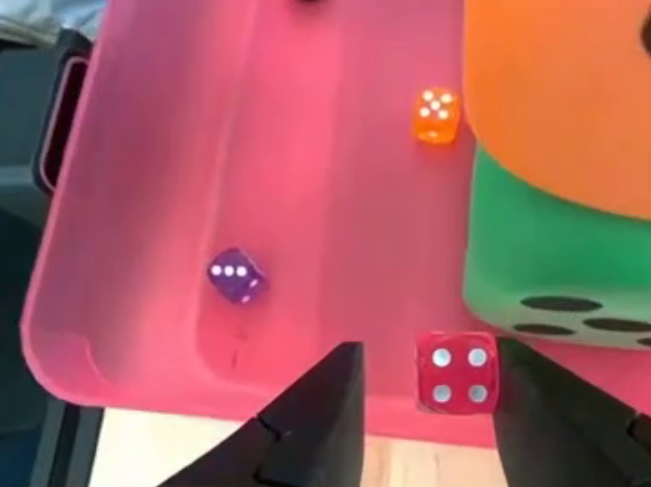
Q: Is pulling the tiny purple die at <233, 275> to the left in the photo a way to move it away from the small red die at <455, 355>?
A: Yes
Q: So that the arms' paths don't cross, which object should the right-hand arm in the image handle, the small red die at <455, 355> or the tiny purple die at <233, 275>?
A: The small red die
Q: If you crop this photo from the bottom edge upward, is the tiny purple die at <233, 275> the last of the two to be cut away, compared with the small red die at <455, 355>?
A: Yes
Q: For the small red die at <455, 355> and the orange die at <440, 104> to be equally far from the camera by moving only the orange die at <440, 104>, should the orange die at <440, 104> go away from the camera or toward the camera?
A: Toward the camera
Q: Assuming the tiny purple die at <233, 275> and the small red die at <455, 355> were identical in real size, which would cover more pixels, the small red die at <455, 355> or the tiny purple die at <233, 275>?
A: The small red die
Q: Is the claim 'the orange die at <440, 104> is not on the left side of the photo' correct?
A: Yes
